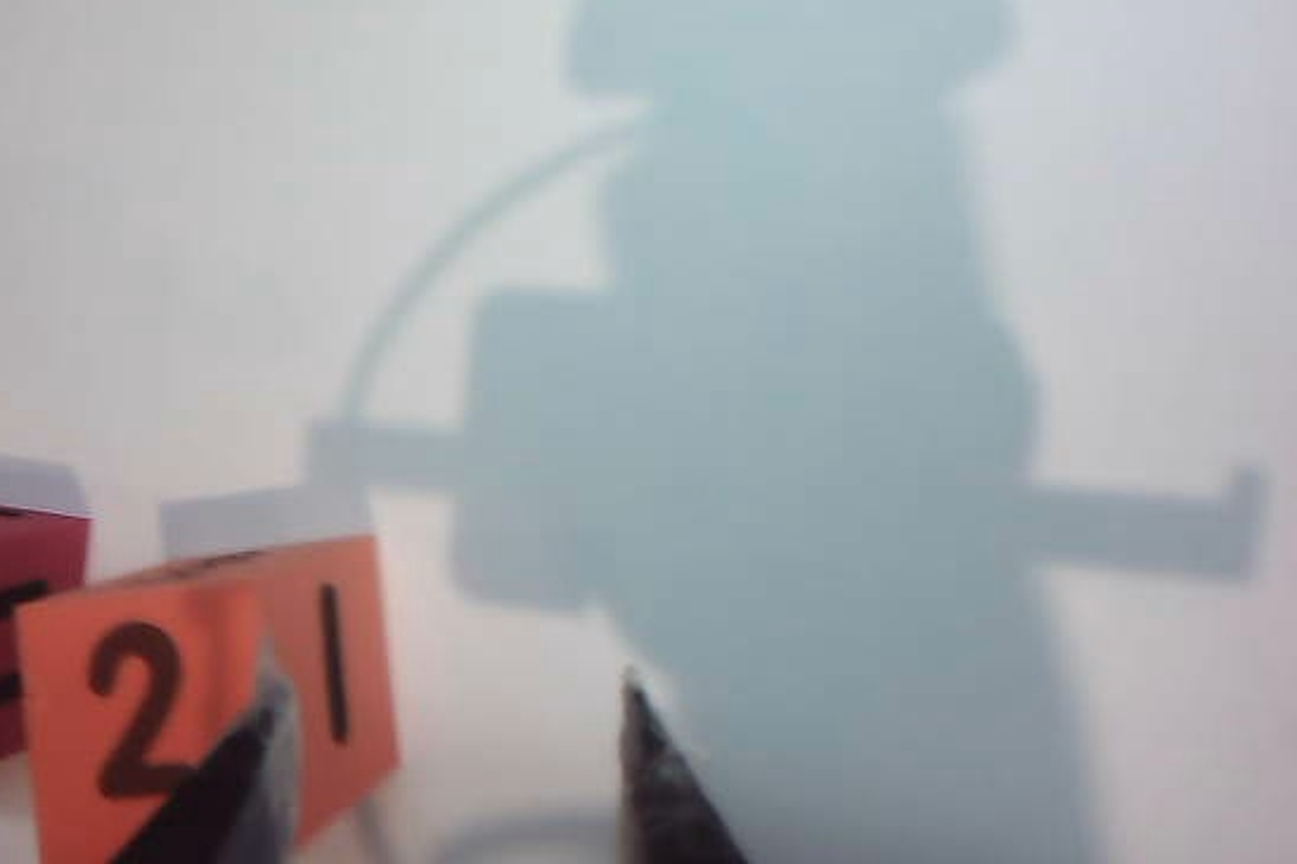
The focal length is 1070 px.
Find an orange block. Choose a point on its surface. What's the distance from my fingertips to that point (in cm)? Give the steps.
Where the fingertips would meet: pixel (452, 711), depth ≈ 9.6 cm
Orange block: pixel (138, 663), depth ≈ 19.4 cm
Forward = object depth − fingertip depth = 19.4 − 9.6 = 9.8 cm
Right of the fingertips ≈ -6.6 cm
Down from the fingertips ≈ 3.0 cm
Straight-line distance = √(forward² + right² + down²) = √(9.8² + (-6.6)² + 3.0²) = 12.2 cm
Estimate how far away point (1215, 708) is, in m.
0.193
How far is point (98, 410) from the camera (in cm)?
25.8
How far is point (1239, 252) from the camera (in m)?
0.195
